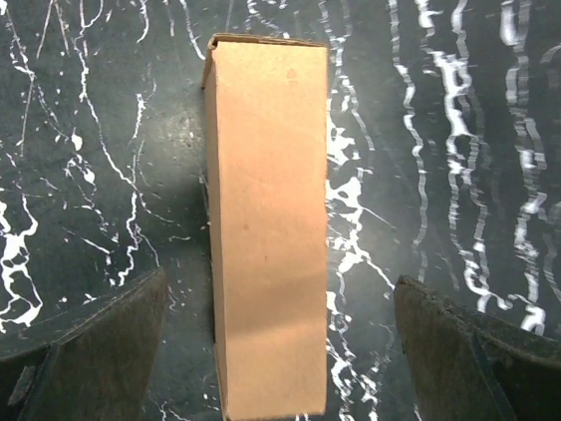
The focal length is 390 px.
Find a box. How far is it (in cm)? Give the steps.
Pixel: (263, 83)
Edge pixels: (263, 420), (265, 38)
Size in pixels = sqrt((265 - 263)^2 + (420 - 38)^2) = 382 px
Actual size: about 17.9 cm
Depth = focal length * actual size / size in pixels = 390 * 17.9 / 382 = 18.3 cm
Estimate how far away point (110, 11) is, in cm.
23.2
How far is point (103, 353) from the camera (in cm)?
9.6
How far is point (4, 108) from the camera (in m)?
0.228
